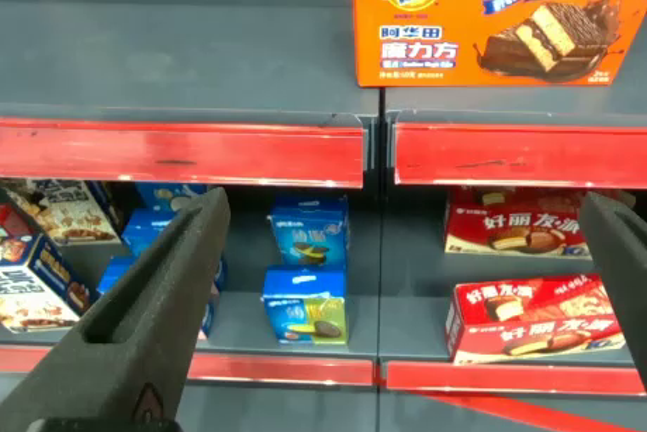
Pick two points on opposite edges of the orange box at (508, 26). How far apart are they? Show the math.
Actual size: about 17.2 cm
Endpoints: (355, 26), (639, 26)
Size in the image = 639 - 355 = 284 px
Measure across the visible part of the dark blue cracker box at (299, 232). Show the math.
Actual size: about 9.7 cm
Endpoints: (273, 232), (348, 232)
Size in the image = 348 - 273 = 75 px
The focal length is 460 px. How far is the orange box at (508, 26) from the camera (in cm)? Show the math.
Depth = focal length * actual size / size in the image = 460 * 17.2 / 284 = 27.9 cm
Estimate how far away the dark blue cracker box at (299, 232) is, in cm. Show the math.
Depth = focal length * actual size / size in the image = 460 * 9.7 / 75 = 59.5 cm
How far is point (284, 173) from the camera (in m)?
0.307
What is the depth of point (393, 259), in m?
0.700
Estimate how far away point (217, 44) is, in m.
0.361
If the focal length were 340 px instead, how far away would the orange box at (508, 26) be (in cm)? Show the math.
Depth = focal length * actual size / size in the image = 340 * 17.2 / 284 = 20.6 cm
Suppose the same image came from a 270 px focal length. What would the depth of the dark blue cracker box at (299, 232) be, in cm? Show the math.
Depth = focal length * actual size / size in the image = 270 * 9.7 / 75 = 34.9 cm
